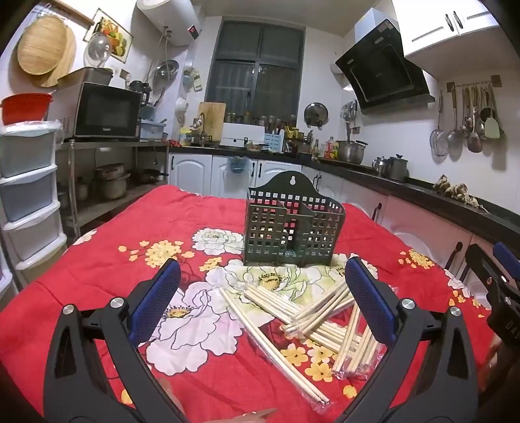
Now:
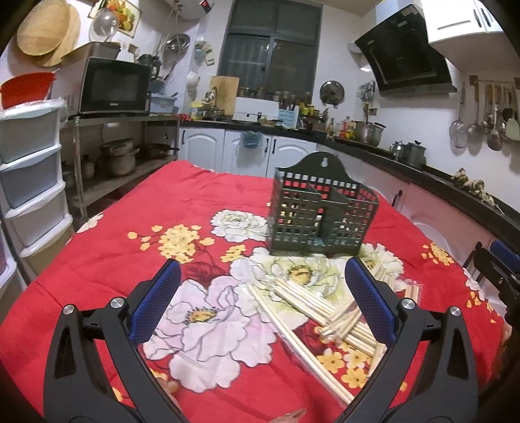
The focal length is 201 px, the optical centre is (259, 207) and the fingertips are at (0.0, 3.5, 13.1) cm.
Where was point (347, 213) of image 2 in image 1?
[316, 225]
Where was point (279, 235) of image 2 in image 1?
[251, 247]
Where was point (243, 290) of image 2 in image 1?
[216, 293]
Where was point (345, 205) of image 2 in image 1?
[311, 218]
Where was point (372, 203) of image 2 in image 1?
[340, 214]
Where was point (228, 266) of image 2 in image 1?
[204, 274]
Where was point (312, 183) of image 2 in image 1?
[282, 200]
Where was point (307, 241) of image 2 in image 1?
[278, 253]
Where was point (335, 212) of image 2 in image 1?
[304, 225]
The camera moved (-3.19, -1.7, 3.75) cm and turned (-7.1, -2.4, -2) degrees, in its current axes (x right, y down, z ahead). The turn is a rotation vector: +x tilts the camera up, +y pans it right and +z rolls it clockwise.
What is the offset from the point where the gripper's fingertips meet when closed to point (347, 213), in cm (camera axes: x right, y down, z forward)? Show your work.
In image 1: (316, 225)
Lens distortion: too large to triangulate
Estimated depth ≈ 30.1 cm
Right of the camera ≈ 14.2 cm
Down from the camera ≈ 1.0 cm
Offset = (right, down, depth) - fingertips = (14.2, 1.0, 30.1) - (0.0, 3.5, 13.1) = (14.2, -2.5, 17.0) cm
Between the fingers? no
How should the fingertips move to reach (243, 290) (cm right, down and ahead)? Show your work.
In image 1: (216, 293)
Lens distortion: too large to triangulate
Estimated depth ≈ 22.8 cm
Right of the camera ≈ -1.9 cm
Down from the camera ≈ 10.1 cm
Offset = (right, down, depth) - fingertips = (-1.9, 10.1, 22.8) - (0.0, 3.5, 13.1) = (-1.9, 6.6, 9.7) cm
Between the fingers? no
